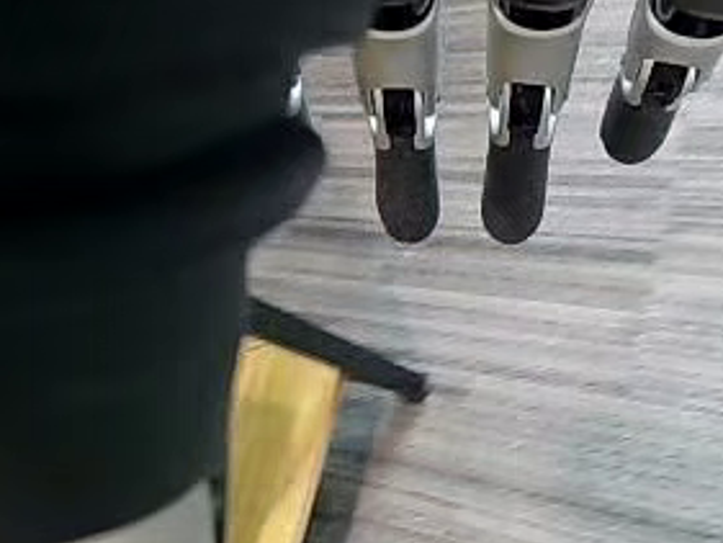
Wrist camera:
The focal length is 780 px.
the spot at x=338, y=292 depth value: 77.1 centimetres
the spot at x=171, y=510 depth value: 5.8 centimetres
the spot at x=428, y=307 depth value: 71.0 centimetres
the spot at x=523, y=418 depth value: 62.8 centimetres
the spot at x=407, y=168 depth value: 15.4 centimetres
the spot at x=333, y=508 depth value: 70.0 centimetres
